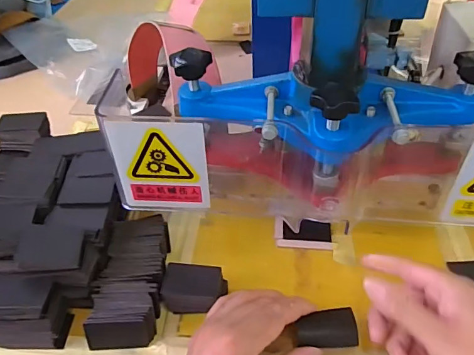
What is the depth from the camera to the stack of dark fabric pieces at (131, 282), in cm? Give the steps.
Opposite edges: (142, 217), (118, 349)
Physical span across the line of sight ≈ 13.7 cm
Span in the image = √((142 − 118)² + (349 − 217)²) = 134 px
Focal length ≈ 410 px
Depth = focal length × physical span ÷ span in the image = 410 × 13.7 ÷ 134 = 41.9 cm
